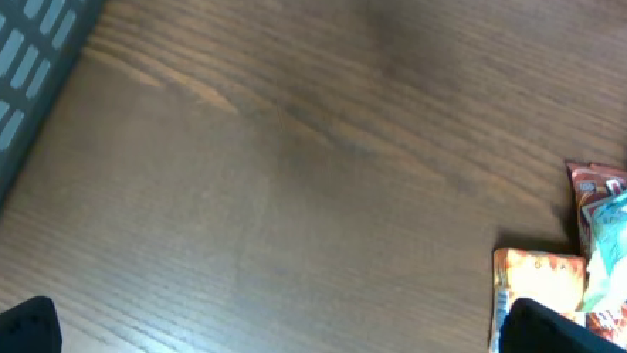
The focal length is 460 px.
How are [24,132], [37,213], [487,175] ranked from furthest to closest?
[487,175] → [37,213] → [24,132]

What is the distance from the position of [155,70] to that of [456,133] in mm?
231

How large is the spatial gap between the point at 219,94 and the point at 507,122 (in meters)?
0.218

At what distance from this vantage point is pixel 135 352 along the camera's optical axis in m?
0.310

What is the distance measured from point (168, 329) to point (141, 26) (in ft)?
0.739

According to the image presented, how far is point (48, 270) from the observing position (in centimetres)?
31.1

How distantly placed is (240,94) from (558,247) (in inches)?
10.16

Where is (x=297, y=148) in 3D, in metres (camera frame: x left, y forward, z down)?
(0.012, 0.340, -0.021)

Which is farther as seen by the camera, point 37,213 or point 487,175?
point 487,175

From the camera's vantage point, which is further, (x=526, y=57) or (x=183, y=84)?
(x=526, y=57)

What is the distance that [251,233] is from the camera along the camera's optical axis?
1.078 ft

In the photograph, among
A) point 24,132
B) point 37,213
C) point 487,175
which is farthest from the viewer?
point 487,175

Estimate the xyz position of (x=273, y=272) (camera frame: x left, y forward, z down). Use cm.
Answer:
(2.9, 32.6, 6.8)

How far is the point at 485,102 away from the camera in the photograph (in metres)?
0.359

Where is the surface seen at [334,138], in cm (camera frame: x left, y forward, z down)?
(-1.5, 34.4, -2.9)

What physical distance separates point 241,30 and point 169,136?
0.325ft

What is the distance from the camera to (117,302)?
0.313 metres

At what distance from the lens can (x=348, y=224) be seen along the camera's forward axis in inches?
13.23

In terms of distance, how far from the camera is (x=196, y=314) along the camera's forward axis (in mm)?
317

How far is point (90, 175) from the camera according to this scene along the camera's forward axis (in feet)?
1.058

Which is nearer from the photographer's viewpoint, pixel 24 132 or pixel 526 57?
pixel 24 132

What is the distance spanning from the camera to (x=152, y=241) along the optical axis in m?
0.321

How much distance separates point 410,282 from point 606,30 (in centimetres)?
25.6
